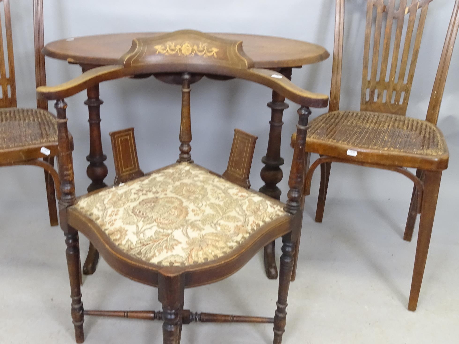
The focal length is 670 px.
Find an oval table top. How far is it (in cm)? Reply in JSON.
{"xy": [121, 42], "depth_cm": 196.5}
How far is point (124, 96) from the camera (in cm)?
246.2
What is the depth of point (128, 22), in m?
2.302
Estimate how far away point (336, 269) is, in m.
2.117
